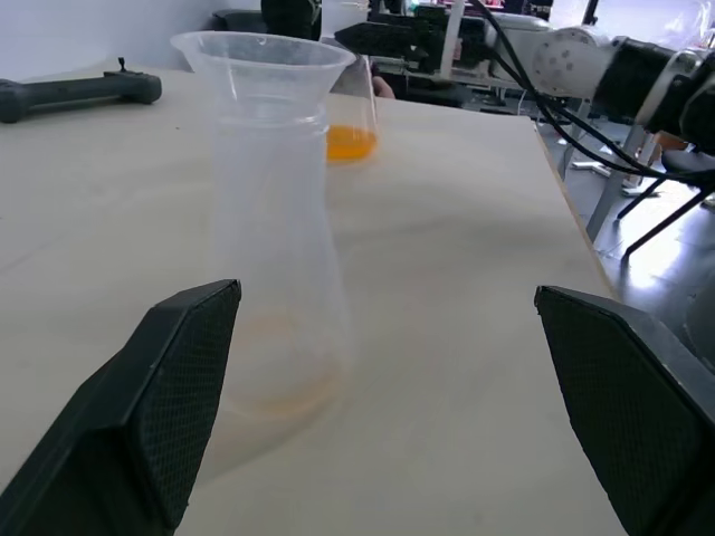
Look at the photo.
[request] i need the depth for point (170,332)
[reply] Point (170,332) sits 70 mm from the camera.
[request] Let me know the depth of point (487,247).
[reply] Looking through the camera, point (487,247) is about 352 mm away.
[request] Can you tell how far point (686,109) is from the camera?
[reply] The range from the camera to point (686,109) is 334 mm.
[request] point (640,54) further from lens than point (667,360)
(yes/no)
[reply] yes
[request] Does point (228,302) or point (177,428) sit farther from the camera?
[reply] Seen from the camera, of point (228,302) and point (177,428) the further one is point (228,302).
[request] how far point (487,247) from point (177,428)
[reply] The distance from point (487,247) to point (177,428) is 317 mm.
